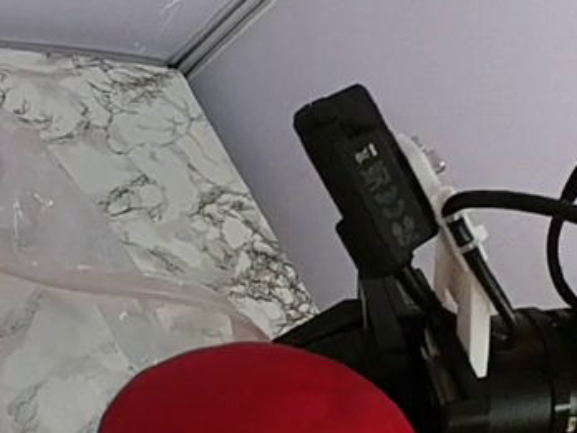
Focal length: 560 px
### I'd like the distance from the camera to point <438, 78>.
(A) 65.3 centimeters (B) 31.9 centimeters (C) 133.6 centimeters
A

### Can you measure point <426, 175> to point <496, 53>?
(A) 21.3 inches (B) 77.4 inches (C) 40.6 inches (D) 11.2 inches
A

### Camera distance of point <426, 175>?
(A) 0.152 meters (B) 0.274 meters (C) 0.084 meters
A

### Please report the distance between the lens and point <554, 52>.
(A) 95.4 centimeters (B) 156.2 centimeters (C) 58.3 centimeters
C

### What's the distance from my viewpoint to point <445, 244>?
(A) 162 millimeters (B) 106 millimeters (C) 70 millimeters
A

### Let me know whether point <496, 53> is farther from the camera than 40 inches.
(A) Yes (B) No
B

